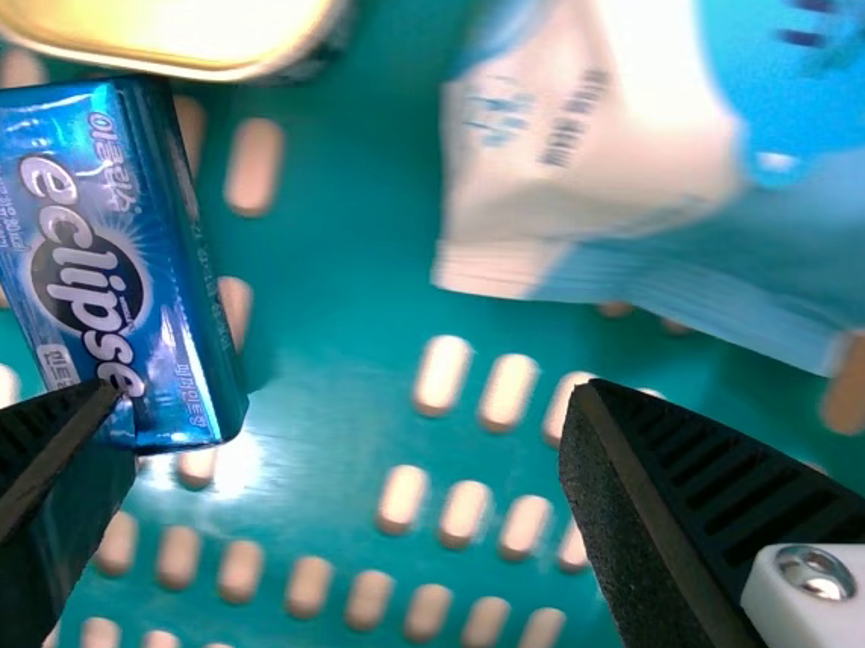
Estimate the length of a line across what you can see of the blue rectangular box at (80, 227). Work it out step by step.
Physical size: about 7.2 cm
Edge pixels: (44, 87), (137, 449)
Size in the image = sqrt((137 - 44)^2 + (449 - 87)^2) = 374 px
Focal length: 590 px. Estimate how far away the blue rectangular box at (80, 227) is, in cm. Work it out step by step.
Depth = focal length * physical size / size in the image = 590 * 7.2 / 374 = 11.4 cm
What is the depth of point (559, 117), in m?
0.088
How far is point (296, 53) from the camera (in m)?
0.082
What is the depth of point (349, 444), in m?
0.157
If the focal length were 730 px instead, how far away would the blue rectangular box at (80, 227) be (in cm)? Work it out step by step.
Depth = focal length * physical size / size in the image = 730 * 7.2 / 374 = 14.1 cm
